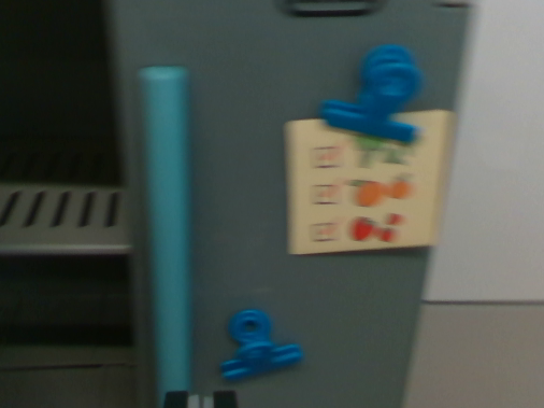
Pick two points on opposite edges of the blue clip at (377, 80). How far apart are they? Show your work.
Real size: about 4.4 cm
Endpoints: (367, 135), (384, 45)
Apparent size = sqrt((384 - 367)^2 + (135 - 45)^2) = 92 px
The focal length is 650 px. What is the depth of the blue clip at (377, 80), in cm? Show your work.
Distance = focal length * real size / apparent size = 650 * 4.4 / 92 = 31.1 cm
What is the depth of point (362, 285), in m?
0.390
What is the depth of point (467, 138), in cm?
61.3
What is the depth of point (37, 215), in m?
0.416
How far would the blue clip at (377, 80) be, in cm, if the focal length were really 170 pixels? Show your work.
Distance = focal length * real size / apparent size = 170 * 4.4 / 92 = 8.1 cm
